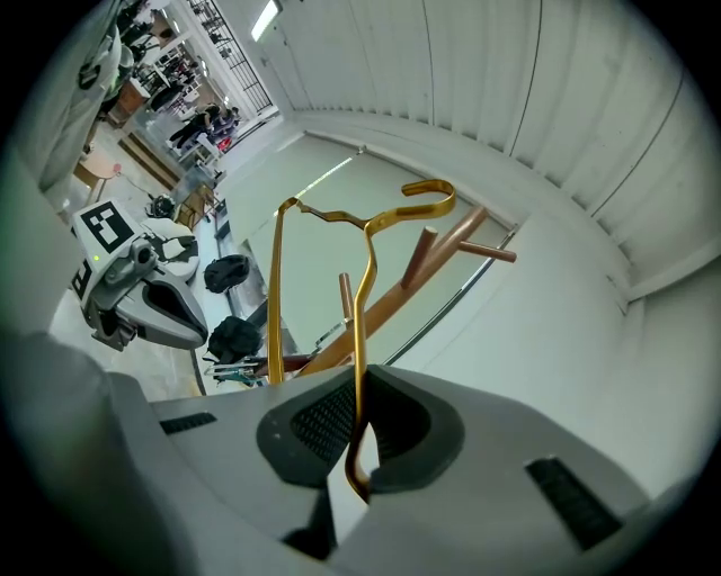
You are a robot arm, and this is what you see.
Report the depth value at the coat stand located at (417,281). Use a full sentence. From the viewpoint of this photo, the coat stand located at (417,281) is 0.239 metres away.
Please estimate how far the spot at (346,179) lies from the spot at (338,244). Use a full sentence. The vector from the spot at (346,179) to the spot at (338,244) has a length of 0.789 metres.
